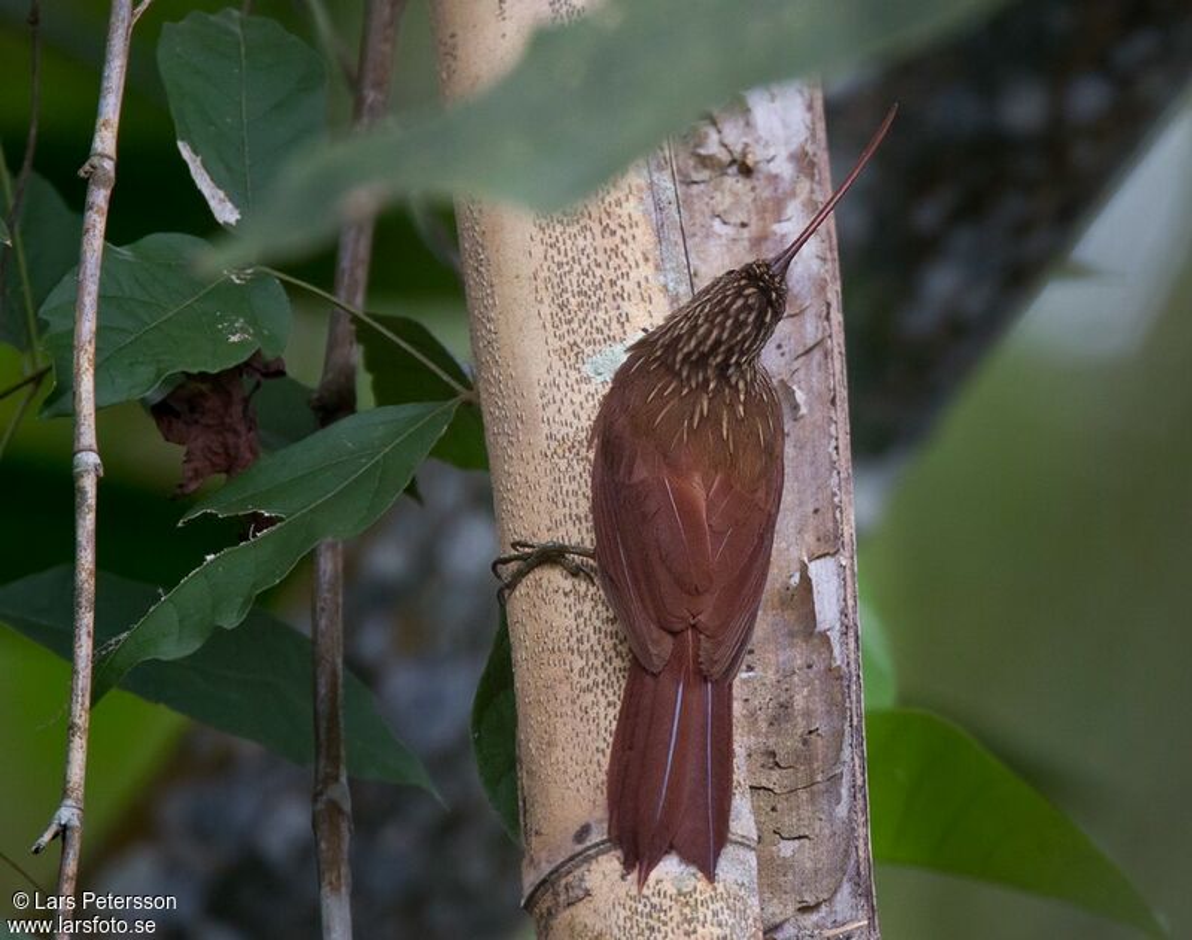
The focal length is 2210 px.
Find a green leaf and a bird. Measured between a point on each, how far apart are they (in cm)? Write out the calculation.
Green leaf: at (303, 513), depth ≈ 65.5 cm
Bird: at (692, 547), depth ≈ 67.3 cm
Offset across the image ≈ 11.6 cm
Depth offset = 67.3 - 65.5 = 1.8 cm
Distance = √(offset across the image² + depth offset²) = √(11.6² + 1.8²) = 11.7 cm
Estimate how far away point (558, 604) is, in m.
0.596
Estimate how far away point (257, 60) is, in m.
0.706
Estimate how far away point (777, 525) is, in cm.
67.3
